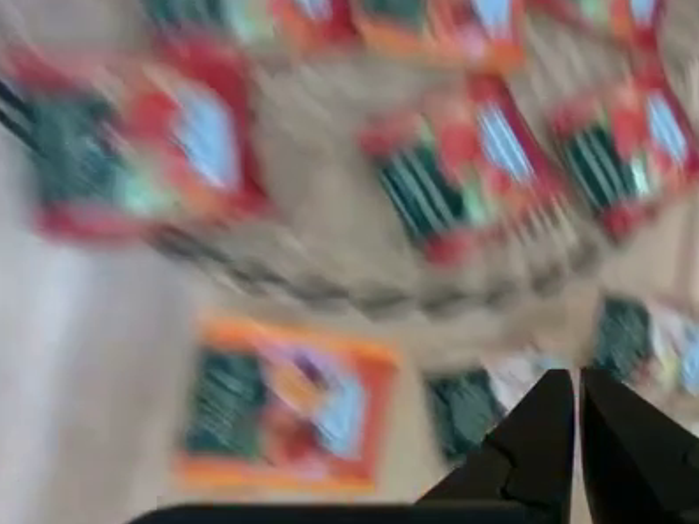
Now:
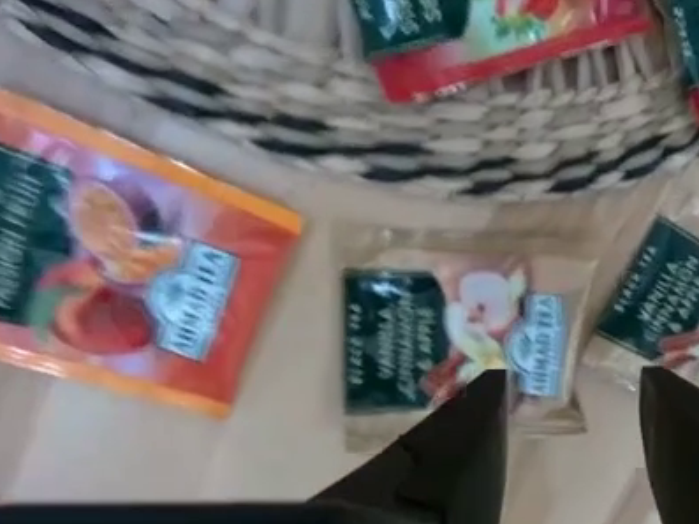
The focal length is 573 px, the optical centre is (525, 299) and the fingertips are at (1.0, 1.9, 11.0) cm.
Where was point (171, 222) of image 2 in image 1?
[327, 375]
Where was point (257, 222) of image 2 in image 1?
[372, 362]
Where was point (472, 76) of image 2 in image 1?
[478, 242]
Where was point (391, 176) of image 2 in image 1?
[442, 312]
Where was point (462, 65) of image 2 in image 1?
[470, 238]
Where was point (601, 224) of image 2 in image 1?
[571, 307]
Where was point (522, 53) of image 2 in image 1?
[500, 223]
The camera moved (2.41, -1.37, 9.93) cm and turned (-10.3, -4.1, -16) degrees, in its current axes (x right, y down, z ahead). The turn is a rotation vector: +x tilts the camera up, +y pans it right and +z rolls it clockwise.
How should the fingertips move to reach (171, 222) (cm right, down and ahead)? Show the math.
Same point in image 1: (327, 375)
Lens distortion: small
Without the rotation = (327, 375) rotated by (10.3, 4.1, 16) degrees = (373, 222)
Disparity in x = 373 - 171 = 202 px
Pixels from centre = 373 - 525 = -152 px
Depth = (focal length · move right - pixels from centre · move ahead) / disparity = (573 · 2.41 - (-152) · 9.93) / 202 = (1380.93 - (-1509.36)) / 202 = 2890.29 / 202 = 14.3 cm
Right of the camera = (x - centre x) · depth / focal length = (171 - 525) · 14.3 / 573 = -8.8 cm
Down from the camera = (y - centre y) · depth / focal length = (222 - 299) · 14.3 / 573 = -1.9 cm
From the fingertips = (right, down, depth) - fingertips = (-8.8, -1.9, 14.3) - (1.0, 1.9, 11.0) = (-9.8, -3.8, 3.3) cm
Would the fingertips close on that exact spot? no
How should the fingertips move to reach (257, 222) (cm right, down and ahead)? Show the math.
Same point in image 1: (372, 362)
Lens distortion: small
Without the rotation = (372, 362) rotated by (10.3, 4.1, 16) degrees = (417, 221)
Disparity in x = 417 - 257 = 160 px
Pixels from centre = 417 - 525 = -108 px
Depth = (focal length · move right - pixels from centre · move ahead) / disparity = (573 · 2.41 - (-108) · 9.93) / 160 = (1380.93 - (-1072.44)) / 160 = 2453.37 / 160 = 15.3 cm
Right of the camera = (x - centre x) · depth / focal length = (257 - 525) · 15.3 / 573 = -7.2 cm
Down from the camera = (y - centre y) · depth / focal length = (222 - 299) · 15.3 / 573 = -2.1 cm
From the fingertips = (right, down, depth) - fingertips = (-7.2, -2.1, 15.3) - (1.0, 1.9, 11.0) = (-8.2, -4.0, 4.3) cm
Would the fingertips close on that exact spot? no
